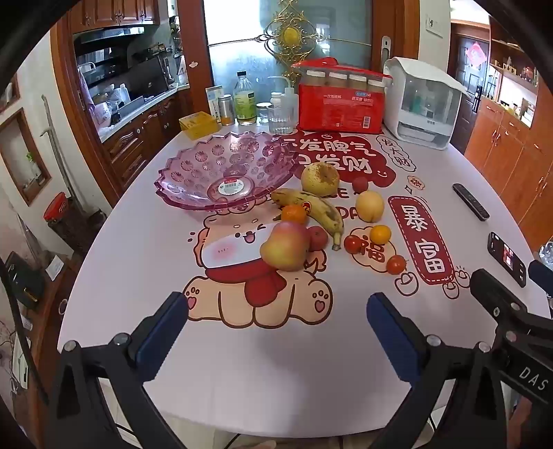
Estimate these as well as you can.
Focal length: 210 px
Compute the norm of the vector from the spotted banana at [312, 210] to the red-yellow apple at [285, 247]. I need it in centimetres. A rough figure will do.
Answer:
11 cm
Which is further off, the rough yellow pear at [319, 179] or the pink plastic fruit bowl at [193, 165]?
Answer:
the pink plastic fruit bowl
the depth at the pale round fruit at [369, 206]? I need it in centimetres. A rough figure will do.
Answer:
32 cm
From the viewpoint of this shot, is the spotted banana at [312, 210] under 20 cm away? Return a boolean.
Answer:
false
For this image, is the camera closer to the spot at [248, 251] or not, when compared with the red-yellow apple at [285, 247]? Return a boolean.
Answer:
false
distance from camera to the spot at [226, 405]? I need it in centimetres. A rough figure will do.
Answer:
18 cm
